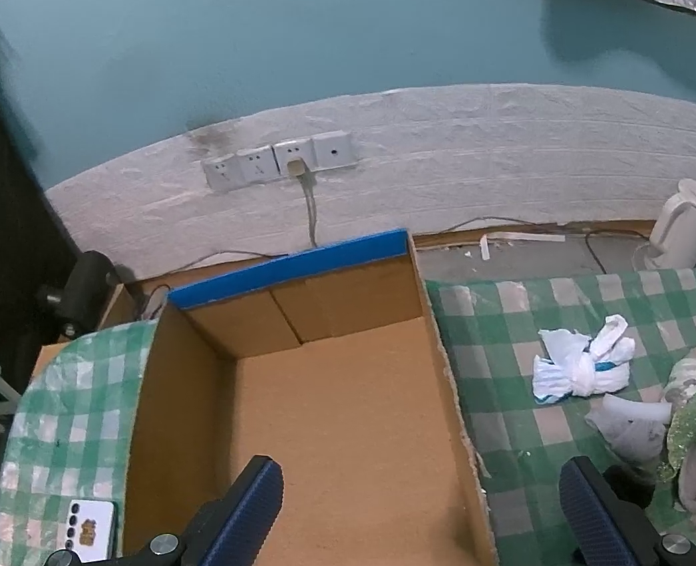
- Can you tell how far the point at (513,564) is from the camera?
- 0.221m
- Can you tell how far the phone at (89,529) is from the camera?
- 0.310m
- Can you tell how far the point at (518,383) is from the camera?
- 0.331m
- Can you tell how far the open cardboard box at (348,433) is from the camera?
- 0.333m
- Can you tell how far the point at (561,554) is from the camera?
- 0.221m
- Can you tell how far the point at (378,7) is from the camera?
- 0.624m
